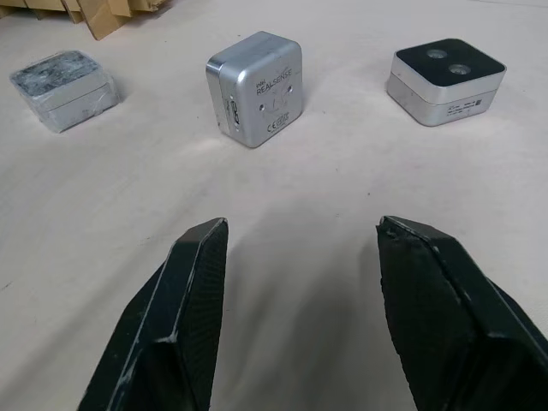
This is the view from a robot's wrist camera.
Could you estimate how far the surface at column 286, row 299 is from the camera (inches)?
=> ~4.5 in
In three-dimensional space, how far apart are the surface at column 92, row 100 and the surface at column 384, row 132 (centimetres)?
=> ~16.1 cm
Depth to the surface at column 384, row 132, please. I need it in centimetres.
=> ~16.9 cm
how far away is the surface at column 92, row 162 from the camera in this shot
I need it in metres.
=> ~0.175 m
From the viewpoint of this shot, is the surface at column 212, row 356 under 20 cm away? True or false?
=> true
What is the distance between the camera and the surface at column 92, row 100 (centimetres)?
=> ~19.1 cm
